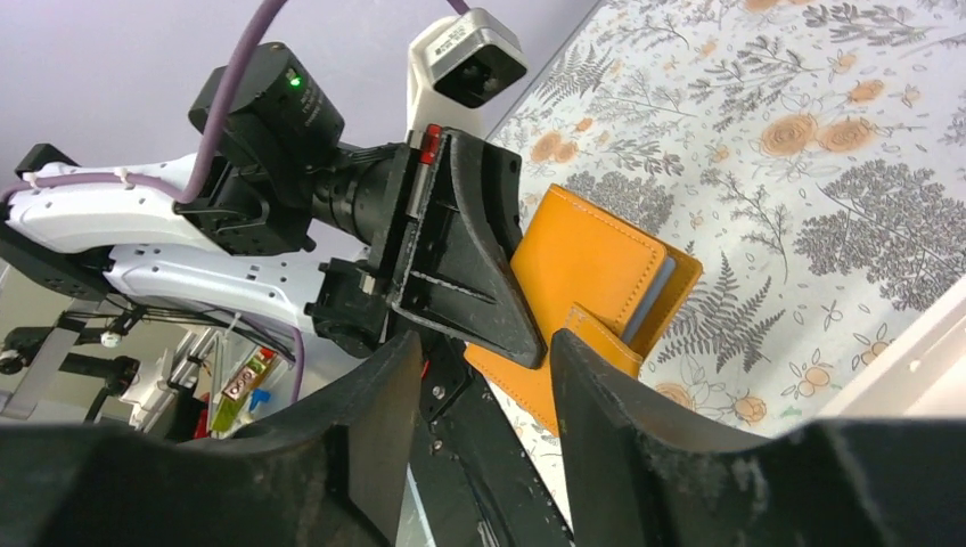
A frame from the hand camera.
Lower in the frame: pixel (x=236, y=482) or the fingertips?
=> pixel (x=236, y=482)
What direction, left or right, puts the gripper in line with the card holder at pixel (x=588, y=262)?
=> right
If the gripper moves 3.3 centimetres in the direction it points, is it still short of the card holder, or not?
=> yes
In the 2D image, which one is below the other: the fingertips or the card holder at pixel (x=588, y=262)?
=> the fingertips
